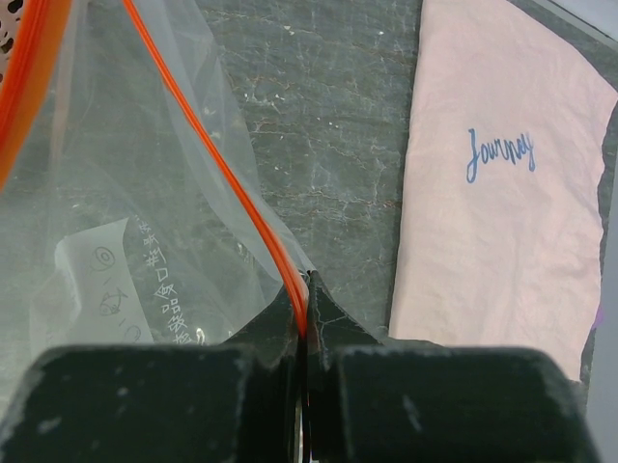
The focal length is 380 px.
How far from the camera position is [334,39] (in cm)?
40.5

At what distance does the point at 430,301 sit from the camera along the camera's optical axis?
0.36m

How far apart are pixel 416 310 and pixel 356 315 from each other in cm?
5.8

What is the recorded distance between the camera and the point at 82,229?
1.025ft

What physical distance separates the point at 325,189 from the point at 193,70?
0.17 meters

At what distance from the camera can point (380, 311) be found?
379 millimetres

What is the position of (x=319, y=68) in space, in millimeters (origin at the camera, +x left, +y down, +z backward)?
(-11, -172, -395)

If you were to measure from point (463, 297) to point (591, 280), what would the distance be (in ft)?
0.64

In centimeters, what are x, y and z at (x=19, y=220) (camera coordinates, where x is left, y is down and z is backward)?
(23.2, -1.0, -29.9)

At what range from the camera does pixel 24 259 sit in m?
0.30

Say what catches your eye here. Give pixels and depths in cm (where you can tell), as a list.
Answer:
- bag (135, 222): 32.9 cm
- red-orange zipper (227, 168)

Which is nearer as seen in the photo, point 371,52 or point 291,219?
point 291,219

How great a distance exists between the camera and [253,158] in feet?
1.19

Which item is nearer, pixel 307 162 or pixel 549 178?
pixel 307 162

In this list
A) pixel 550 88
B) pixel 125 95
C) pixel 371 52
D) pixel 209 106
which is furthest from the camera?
pixel 550 88

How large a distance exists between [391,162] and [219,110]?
0.18m

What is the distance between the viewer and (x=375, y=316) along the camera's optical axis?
0.38m

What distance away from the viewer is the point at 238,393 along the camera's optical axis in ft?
0.11
